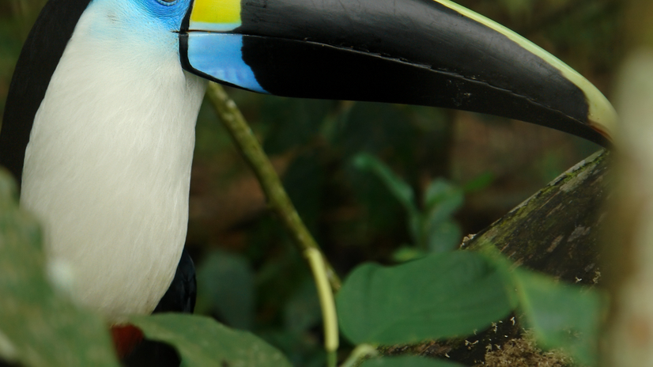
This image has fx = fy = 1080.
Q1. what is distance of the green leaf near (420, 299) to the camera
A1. 42.0 centimeters.

